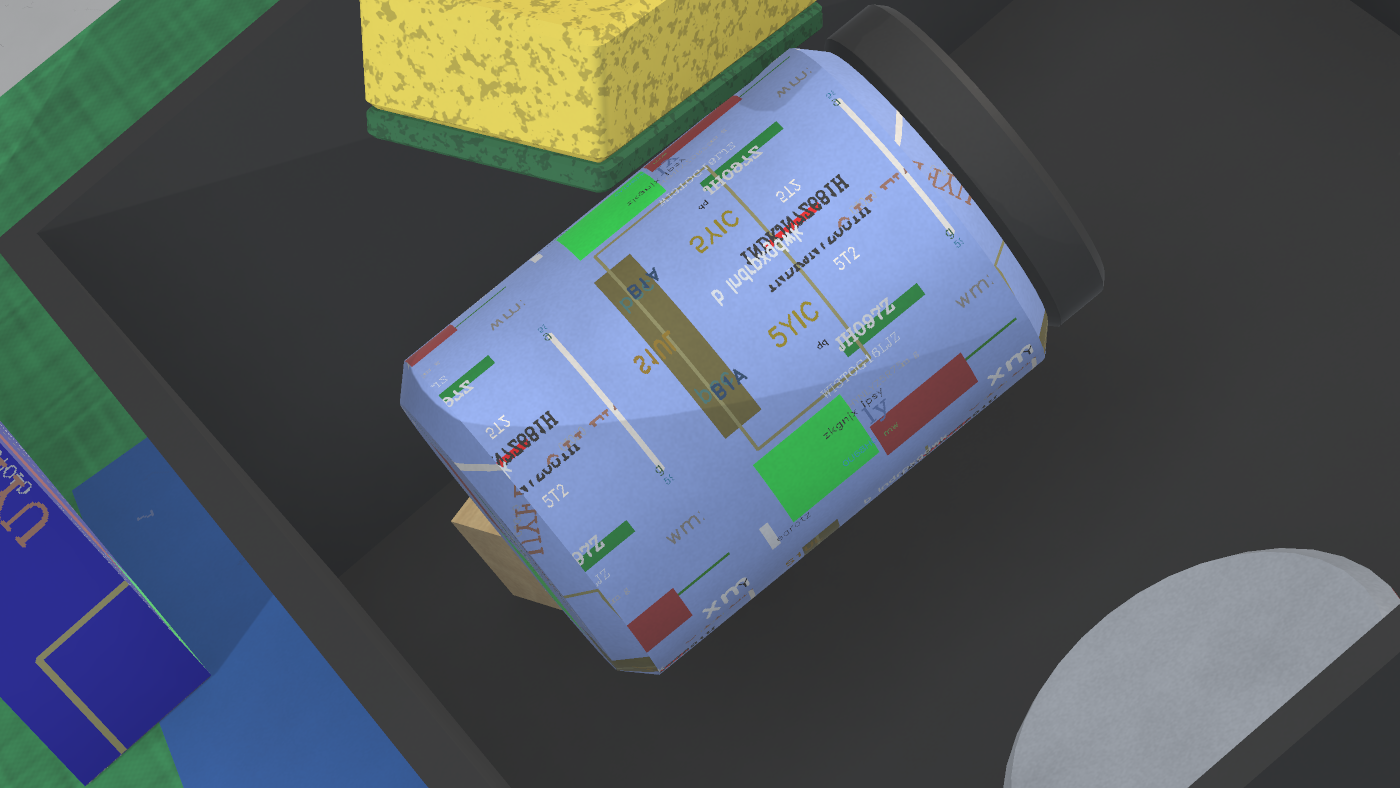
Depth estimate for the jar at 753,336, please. 112.1 centimeters
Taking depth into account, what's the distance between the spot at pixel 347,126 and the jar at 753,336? 14.6 centimeters
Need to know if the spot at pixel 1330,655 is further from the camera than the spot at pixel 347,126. no
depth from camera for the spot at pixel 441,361 113.7 centimeters
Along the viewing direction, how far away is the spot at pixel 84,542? 125.3 centimeters
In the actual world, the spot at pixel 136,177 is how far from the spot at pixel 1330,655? 30.1 centimeters
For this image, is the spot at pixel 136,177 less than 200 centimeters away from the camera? yes
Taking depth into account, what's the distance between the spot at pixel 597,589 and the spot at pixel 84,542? 17.4 centimeters
